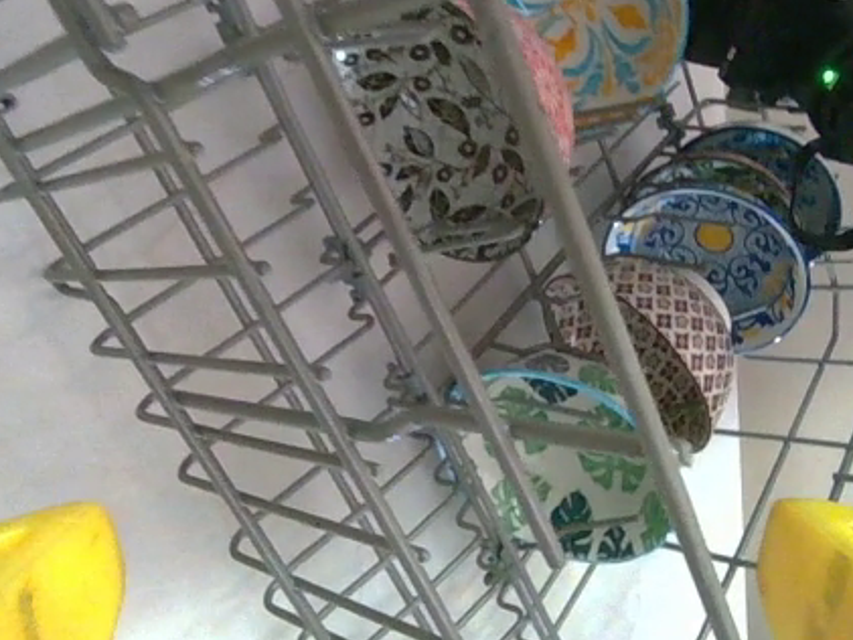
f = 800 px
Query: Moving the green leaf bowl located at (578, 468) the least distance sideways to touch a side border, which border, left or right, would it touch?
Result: right
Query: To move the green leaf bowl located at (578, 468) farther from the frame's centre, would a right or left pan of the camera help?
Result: left
